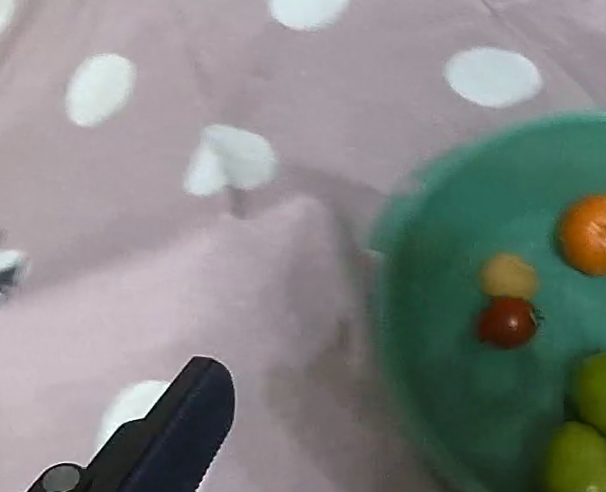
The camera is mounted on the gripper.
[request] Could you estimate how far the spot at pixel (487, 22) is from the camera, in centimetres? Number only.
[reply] 41.3
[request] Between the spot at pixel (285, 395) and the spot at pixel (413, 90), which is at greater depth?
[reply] spot at pixel (413, 90)
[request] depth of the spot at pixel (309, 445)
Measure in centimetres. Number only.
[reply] 24.2
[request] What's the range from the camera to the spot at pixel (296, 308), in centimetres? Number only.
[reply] 27.9
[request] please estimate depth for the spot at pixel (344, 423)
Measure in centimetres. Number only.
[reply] 23.6
